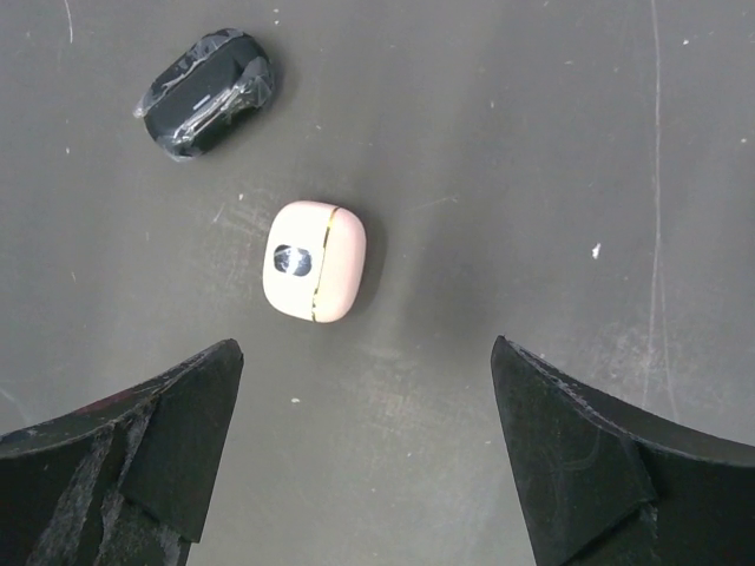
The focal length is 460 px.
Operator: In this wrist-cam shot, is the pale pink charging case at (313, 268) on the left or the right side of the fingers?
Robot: Left, judging by the image.
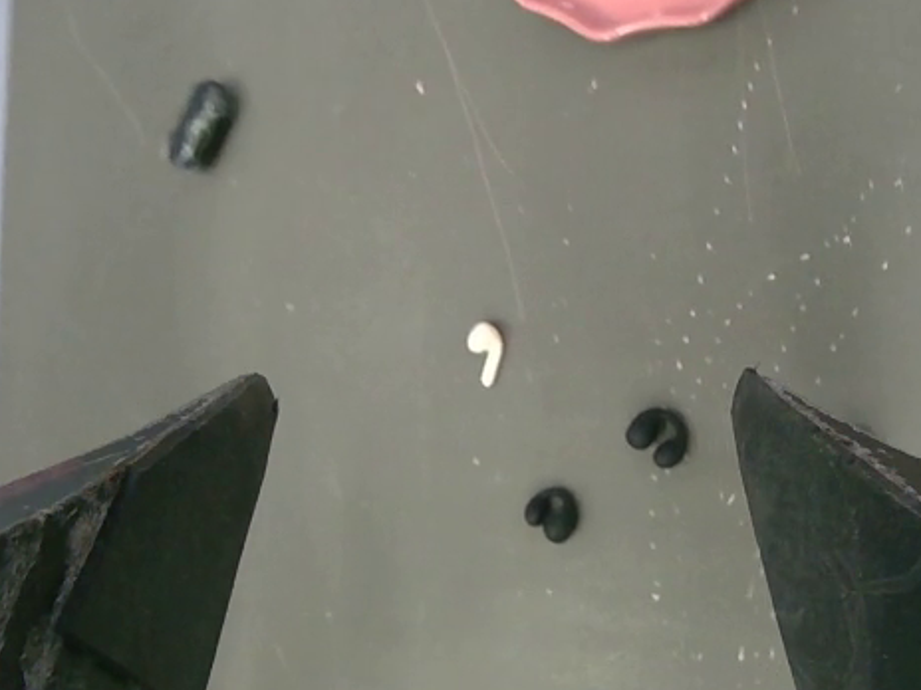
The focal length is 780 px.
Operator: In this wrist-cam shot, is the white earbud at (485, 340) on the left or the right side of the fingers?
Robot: Left, judging by the image.
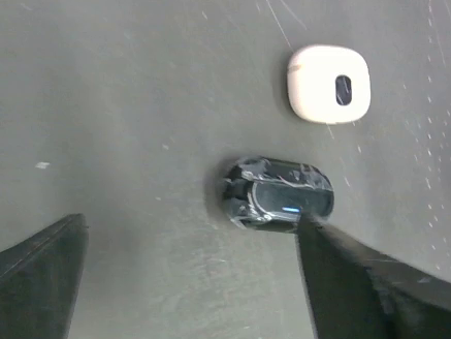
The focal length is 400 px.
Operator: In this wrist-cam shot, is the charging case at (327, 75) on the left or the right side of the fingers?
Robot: Right, judging by the image.
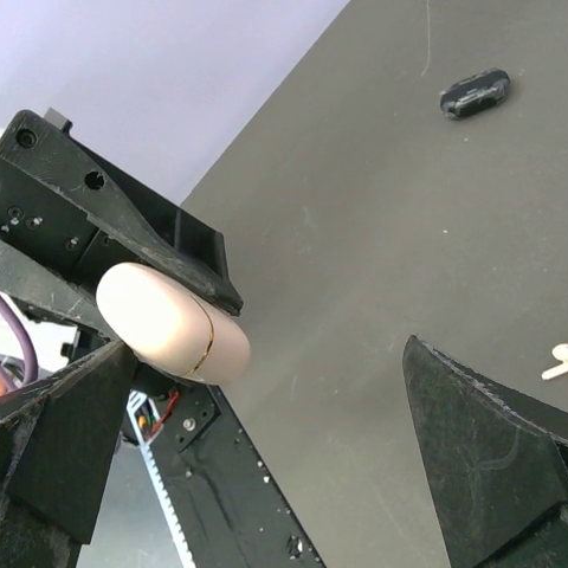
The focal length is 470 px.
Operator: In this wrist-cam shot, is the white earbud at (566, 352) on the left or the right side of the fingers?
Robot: Right, judging by the image.
